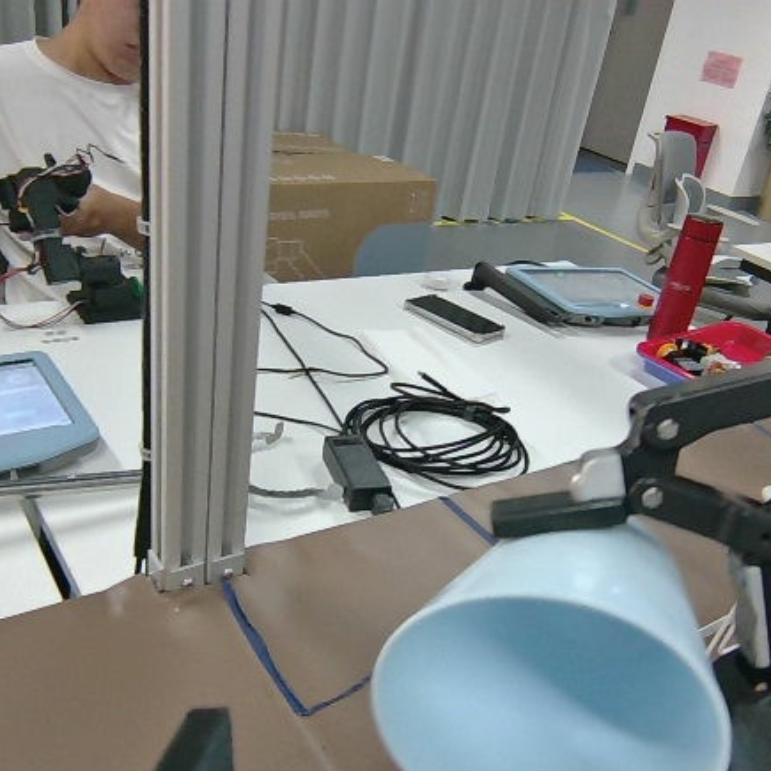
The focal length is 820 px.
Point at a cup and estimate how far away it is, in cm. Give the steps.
Pixel: (550, 700)
Edges: (393, 754), (702, 645)
Span in the image = √((702 - 393)² + (754 - 645)²) = 328 px
True span ≈ 8.4 cm
Distance = focal length · true span / span in the image = 820 · 8.4 / 328 = 21.0 cm
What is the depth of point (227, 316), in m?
0.507
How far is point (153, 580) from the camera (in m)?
0.595
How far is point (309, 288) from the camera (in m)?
1.374
